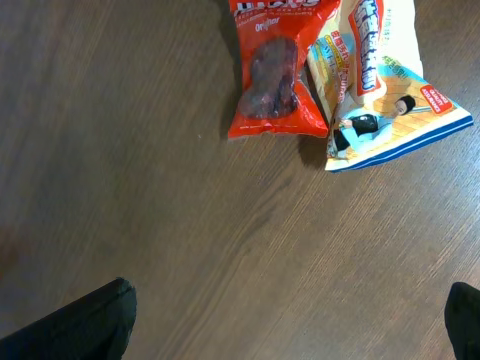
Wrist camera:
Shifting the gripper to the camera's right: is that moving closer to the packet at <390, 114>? Yes.
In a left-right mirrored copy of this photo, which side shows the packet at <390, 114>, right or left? Left.
